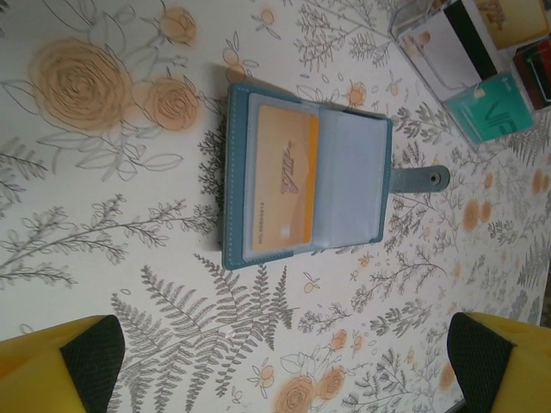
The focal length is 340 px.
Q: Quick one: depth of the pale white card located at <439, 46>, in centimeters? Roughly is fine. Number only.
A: 27
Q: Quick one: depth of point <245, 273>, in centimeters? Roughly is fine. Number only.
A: 22
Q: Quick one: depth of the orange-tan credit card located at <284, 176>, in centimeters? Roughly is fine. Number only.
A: 21
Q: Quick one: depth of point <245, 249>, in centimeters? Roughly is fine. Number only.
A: 20
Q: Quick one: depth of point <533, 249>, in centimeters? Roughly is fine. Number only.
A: 55
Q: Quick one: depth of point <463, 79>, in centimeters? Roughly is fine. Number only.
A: 30
